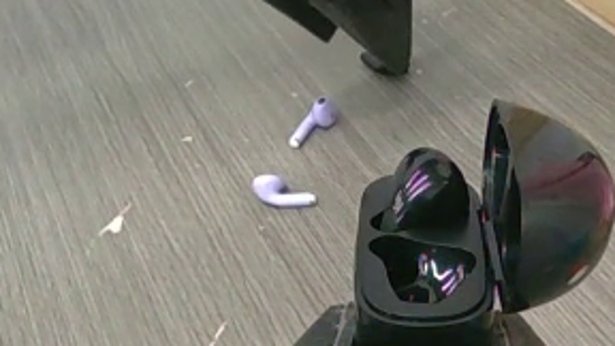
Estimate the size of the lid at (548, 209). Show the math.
Physical size ≈ 2.7 cm
Endpoints: (548, 118), (548, 300)
Size in the image = 300 - 118 = 182 px
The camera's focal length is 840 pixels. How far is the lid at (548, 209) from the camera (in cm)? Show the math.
Distance = focal length × physical size / size in the image = 840 × 2.7 / 182 = 12.5 cm
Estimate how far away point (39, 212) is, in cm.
42.5
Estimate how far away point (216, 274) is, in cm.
38.3
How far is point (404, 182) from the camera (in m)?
0.138
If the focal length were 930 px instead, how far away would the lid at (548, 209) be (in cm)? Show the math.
Distance = focal length × physical size / size in the image = 930 × 2.7 / 182 = 13.8 cm
